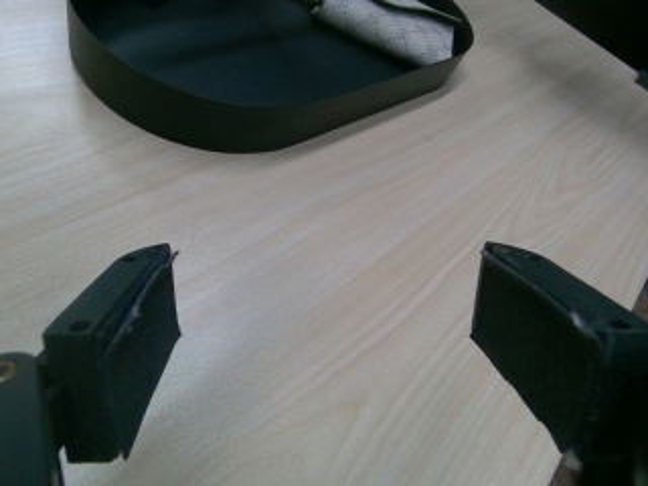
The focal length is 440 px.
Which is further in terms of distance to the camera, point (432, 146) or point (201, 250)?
point (432, 146)

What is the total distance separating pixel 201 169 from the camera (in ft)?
0.655

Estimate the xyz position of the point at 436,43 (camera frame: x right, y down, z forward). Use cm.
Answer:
(8.1, -14.5, 32.6)

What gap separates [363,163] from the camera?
247 millimetres

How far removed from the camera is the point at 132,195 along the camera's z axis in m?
0.177

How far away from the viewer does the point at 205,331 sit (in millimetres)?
156

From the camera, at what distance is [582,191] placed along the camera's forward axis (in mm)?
320

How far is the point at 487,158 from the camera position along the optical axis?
11.73 inches

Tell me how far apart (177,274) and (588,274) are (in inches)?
9.04

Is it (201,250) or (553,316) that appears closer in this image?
(553,316)

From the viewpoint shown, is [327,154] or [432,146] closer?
[327,154]

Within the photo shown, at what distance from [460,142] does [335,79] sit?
3.62 inches

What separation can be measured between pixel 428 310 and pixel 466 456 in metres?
0.060

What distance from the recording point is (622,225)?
1.022 ft

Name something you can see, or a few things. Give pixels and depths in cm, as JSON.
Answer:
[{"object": "pouch", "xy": [391, 27], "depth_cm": 31.6}]

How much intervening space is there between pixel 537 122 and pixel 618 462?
0.334m

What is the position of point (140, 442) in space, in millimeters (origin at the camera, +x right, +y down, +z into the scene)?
(-56, 61, 128)

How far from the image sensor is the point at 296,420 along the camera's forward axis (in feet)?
0.495
